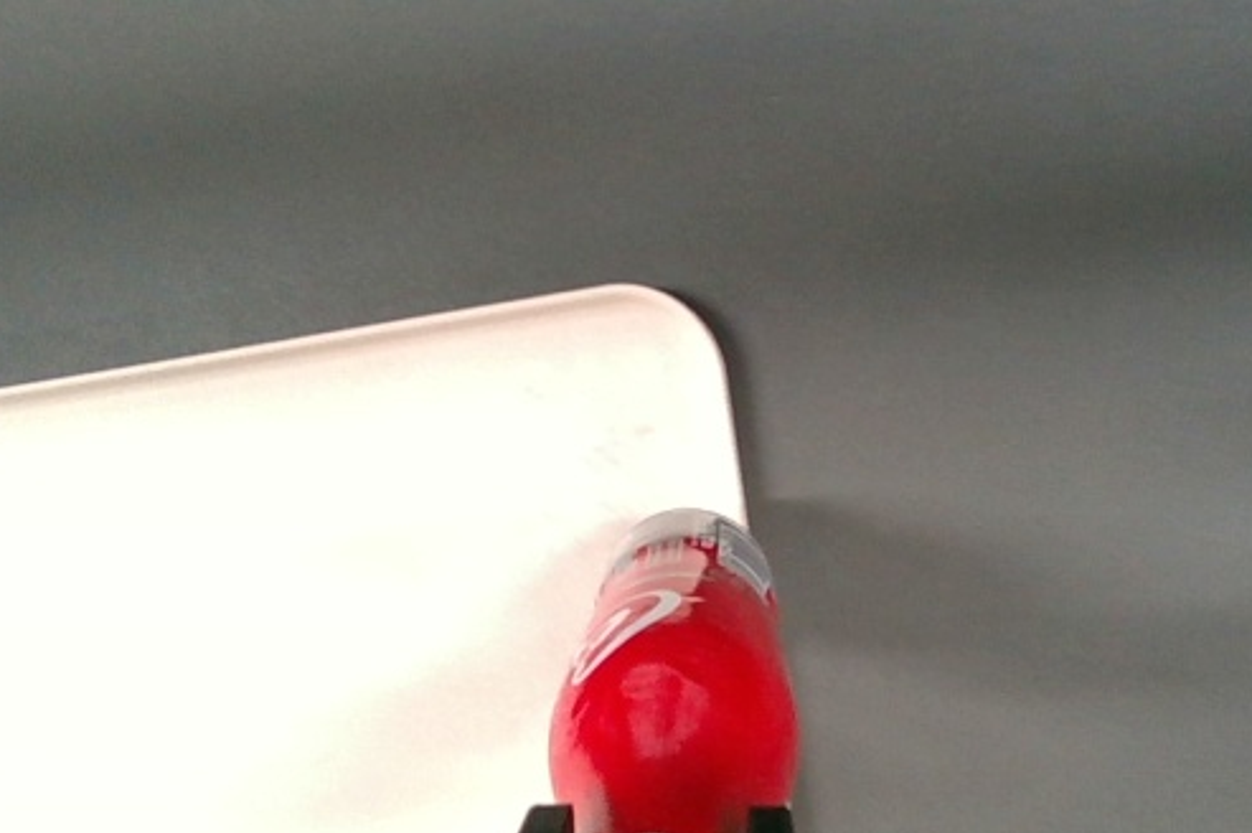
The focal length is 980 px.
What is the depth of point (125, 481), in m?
0.374
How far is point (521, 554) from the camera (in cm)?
36.3
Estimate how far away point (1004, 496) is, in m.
0.341
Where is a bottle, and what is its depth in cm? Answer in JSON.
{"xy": [669, 694], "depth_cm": 17.1}
